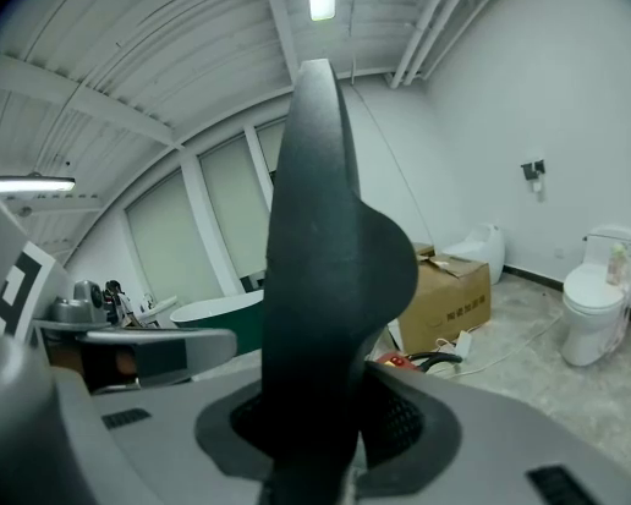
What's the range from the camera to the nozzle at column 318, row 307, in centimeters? 5.9 cm.
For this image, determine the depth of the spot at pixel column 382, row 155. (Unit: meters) 1.934 m.
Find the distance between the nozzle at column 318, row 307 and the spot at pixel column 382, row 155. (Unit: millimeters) 2322 mm.
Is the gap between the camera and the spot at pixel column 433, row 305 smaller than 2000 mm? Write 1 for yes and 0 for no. 1
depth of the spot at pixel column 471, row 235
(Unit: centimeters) 159.3 cm.
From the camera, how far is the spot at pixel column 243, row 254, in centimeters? 236.2 cm.
